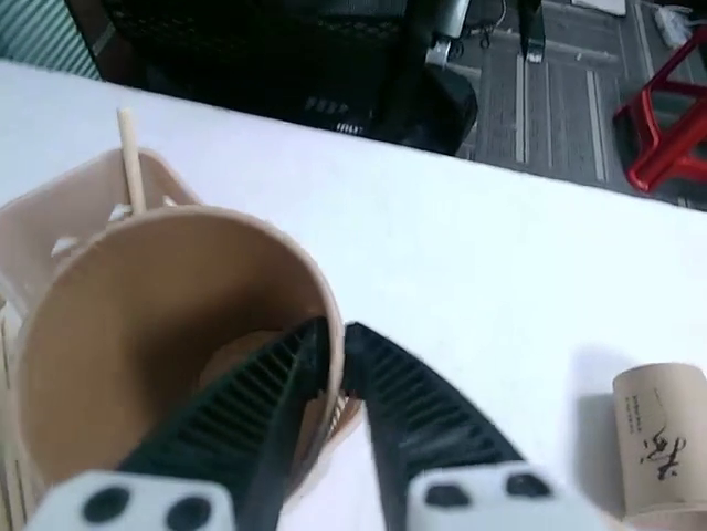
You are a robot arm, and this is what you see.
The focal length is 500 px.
<question>For this image, determine the depth of the surface at (673, 315).</question>
<answer>about 37.6 cm</answer>
<question>Tell me if the surface at (387, 295) is farther away than the surface at (496, 170). True or false?</question>
<answer>false</answer>
<question>Where along the depth axis is the surface at (587, 141), counting from the camera?</question>
<answer>about 151.6 cm</answer>
